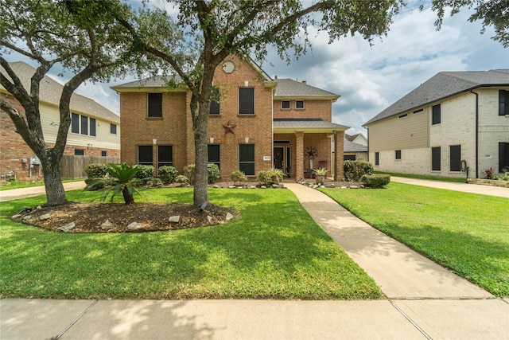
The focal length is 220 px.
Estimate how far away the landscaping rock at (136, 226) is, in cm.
520.3
